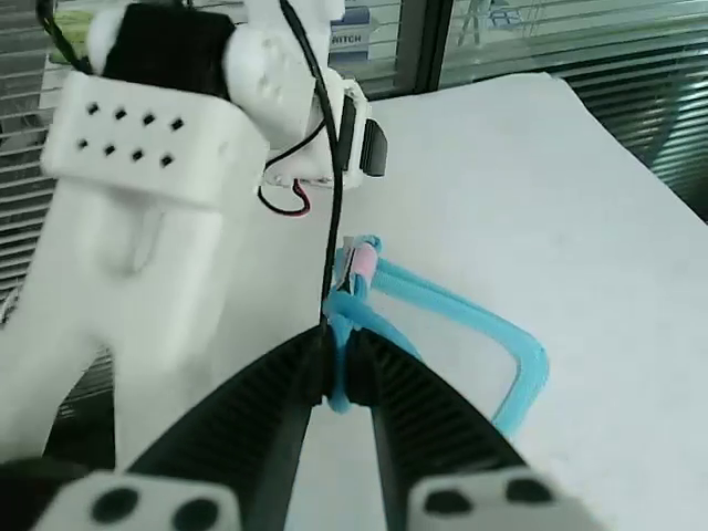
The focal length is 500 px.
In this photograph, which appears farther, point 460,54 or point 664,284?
point 460,54

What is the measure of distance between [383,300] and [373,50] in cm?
37.4

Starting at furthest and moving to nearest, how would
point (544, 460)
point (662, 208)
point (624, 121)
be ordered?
point (624, 121) > point (662, 208) > point (544, 460)

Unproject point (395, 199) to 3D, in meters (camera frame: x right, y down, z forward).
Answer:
(0.033, -0.073, 0.546)

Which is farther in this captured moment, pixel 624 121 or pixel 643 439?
pixel 624 121

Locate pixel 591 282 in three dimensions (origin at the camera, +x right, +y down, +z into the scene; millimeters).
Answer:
(219, 16, 483)

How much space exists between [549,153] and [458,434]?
573 millimetres

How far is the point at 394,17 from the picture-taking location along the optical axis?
632 mm

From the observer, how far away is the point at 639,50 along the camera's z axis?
78.9 centimetres

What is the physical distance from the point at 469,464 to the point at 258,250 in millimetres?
429

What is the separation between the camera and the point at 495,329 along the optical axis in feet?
1.459

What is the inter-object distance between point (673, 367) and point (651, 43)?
59.5cm

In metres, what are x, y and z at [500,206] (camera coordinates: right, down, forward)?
(0.148, -0.065, 0.544)

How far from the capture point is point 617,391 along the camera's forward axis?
0.414m

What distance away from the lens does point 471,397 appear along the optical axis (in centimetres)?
40.5

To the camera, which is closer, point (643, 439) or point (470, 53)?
point (643, 439)

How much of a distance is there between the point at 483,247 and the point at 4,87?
21.07 inches

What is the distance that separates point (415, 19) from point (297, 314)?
41.3 centimetres

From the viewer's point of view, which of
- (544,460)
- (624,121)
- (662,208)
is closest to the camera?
(544,460)

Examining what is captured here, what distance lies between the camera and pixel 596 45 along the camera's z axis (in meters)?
0.759

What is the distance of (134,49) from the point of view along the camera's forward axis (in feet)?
0.600

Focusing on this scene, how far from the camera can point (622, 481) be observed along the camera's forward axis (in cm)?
37.0

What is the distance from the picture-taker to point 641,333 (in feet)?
1.474
